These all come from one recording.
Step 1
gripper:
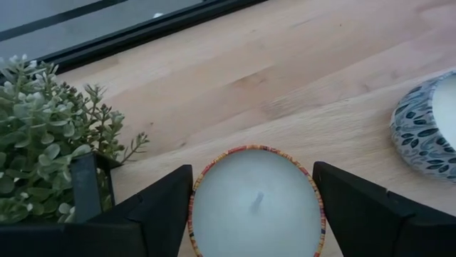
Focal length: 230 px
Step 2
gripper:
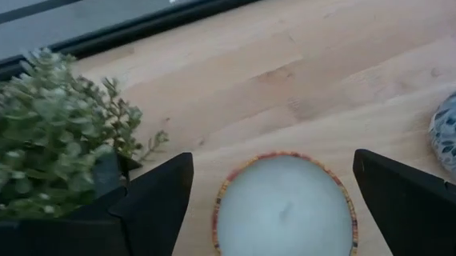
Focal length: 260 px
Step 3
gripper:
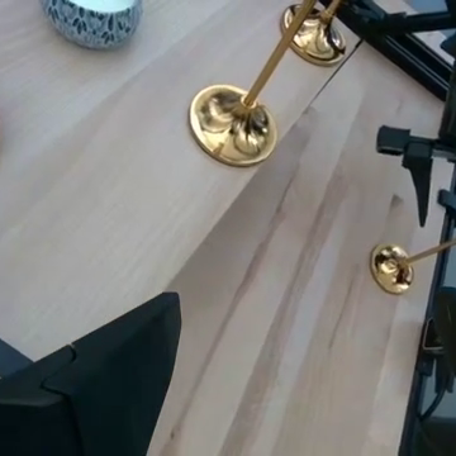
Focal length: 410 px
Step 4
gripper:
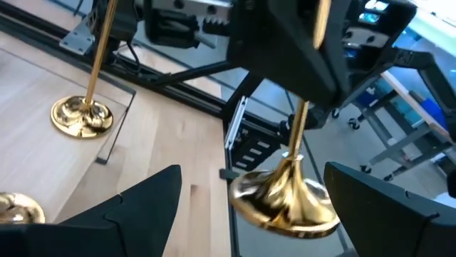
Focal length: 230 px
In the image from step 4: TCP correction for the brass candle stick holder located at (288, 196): Right by 2 centimetres, down by 2 centimetres.
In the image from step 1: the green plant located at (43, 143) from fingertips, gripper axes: Left by 10 centimetres, up by 1 centimetre, forward by 1 centimetre.
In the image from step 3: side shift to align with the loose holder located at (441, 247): Right by 19 centimetres.
